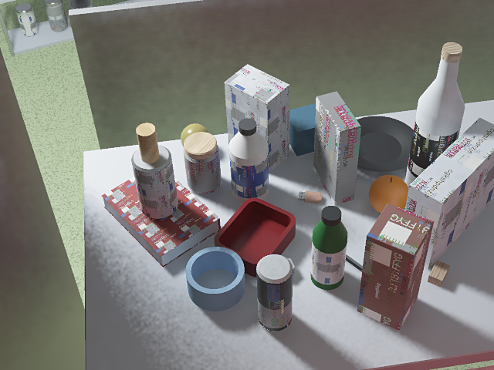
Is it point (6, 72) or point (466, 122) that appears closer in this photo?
point (6, 72)

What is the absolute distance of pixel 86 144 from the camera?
2.736 meters

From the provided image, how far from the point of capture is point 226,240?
4.370 ft

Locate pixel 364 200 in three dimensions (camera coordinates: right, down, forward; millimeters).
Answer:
(211, 27, 1396)

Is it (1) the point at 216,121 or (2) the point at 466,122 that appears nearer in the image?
(2) the point at 466,122

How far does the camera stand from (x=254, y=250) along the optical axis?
1.320m

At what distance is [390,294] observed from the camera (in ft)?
3.788

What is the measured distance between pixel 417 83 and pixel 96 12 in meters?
0.801

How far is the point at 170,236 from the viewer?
131.2 centimetres

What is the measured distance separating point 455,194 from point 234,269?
1.220 feet

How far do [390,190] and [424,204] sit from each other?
13.4 centimetres

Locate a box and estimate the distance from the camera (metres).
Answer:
(455, 187), 1.185 metres

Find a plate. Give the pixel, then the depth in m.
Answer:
(384, 143), 1.488 m

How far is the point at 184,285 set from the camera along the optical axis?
50.34 inches

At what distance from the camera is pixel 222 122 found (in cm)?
192.4

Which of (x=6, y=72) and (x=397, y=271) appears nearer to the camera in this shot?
(x=397, y=271)

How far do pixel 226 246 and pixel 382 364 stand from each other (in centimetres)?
33.3

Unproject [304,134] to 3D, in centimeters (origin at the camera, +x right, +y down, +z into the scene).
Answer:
(10.7, -9.4, 144.3)

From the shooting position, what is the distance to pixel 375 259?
3.675ft
